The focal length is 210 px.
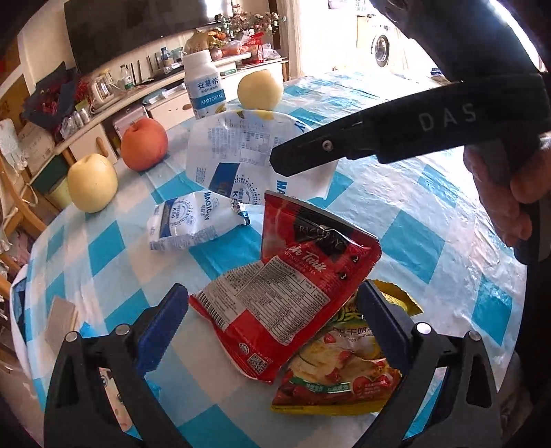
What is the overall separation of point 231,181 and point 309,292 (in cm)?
7.8

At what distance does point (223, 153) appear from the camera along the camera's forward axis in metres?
0.11

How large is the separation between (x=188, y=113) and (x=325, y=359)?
4.734ft

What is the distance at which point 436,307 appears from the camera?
11.6 cm

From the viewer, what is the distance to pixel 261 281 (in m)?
0.12

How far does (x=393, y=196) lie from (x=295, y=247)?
0.13 m

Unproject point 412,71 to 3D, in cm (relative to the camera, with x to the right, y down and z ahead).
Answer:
(185.8, -203.8, 175.5)

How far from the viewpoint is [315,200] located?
192 millimetres

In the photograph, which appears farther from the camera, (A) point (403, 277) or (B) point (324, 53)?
(B) point (324, 53)

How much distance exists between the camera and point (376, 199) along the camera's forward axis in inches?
7.34

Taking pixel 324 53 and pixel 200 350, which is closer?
pixel 200 350

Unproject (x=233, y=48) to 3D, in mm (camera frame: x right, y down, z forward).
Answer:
(-278, -1256, 1093)

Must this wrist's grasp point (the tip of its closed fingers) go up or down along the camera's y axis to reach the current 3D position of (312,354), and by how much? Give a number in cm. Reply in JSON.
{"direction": "down", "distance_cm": 3.8}

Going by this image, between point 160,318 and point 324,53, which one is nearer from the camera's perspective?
point 160,318

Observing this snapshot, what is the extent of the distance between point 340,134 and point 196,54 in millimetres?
259

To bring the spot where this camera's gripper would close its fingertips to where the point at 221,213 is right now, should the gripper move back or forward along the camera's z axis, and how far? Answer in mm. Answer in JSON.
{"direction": "forward", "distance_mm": 36}

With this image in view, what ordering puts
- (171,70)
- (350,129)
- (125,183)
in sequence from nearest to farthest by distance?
1. (350,129)
2. (125,183)
3. (171,70)

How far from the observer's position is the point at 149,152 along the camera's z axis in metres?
0.24

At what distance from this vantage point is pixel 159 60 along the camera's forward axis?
0.98 m

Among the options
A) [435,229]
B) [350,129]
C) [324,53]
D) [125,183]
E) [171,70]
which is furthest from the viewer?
[324,53]

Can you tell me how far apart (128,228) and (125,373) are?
198 millimetres

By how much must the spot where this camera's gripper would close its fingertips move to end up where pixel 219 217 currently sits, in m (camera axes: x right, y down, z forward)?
(-0.042, -0.041, 0.035)

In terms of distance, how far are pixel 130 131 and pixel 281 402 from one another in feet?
1.11

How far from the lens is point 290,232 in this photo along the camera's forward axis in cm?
12.3

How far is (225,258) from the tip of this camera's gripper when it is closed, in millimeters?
50

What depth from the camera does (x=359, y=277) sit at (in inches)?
4.04

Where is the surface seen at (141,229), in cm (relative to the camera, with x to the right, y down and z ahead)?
(-13.9, 0.5, 19.3)
